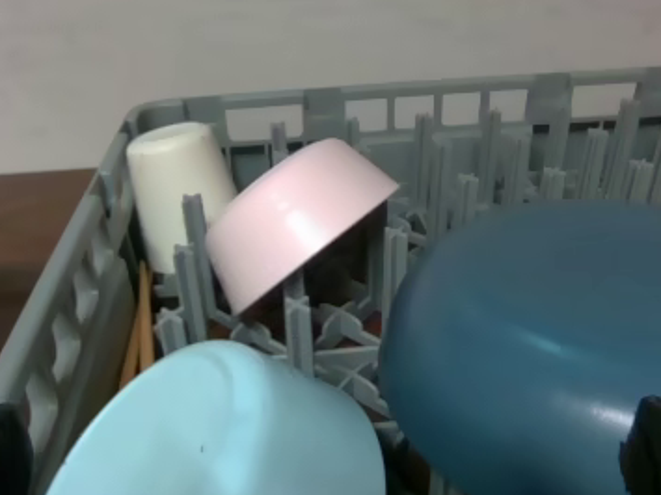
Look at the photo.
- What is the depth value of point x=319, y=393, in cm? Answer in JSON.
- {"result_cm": 19.2}
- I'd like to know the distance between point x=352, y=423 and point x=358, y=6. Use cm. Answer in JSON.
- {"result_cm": 46.2}
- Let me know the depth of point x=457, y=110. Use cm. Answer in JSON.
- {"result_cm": 50.6}
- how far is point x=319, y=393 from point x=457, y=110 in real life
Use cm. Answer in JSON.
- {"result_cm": 36.9}
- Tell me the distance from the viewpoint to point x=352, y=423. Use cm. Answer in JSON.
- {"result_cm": 18.9}
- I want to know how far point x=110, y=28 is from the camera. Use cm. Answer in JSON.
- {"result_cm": 54.7}
